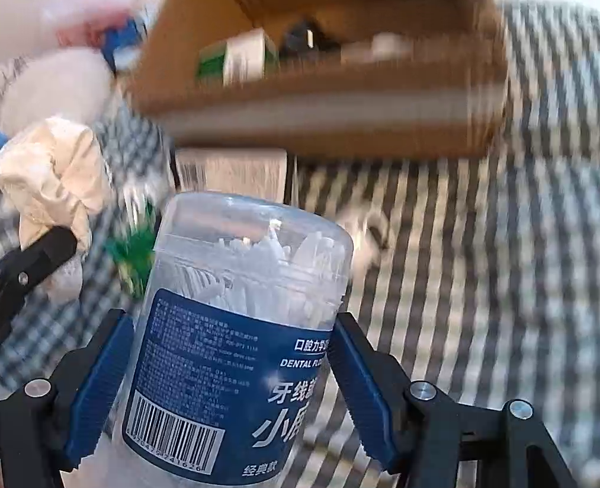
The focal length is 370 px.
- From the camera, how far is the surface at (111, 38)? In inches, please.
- 19.8 in.
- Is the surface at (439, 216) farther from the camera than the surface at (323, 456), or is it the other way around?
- The surface at (439, 216).
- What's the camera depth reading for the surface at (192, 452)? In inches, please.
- 3.5 in.
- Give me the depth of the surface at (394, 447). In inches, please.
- 2.8 in.
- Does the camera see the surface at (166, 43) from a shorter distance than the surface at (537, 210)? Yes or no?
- No.
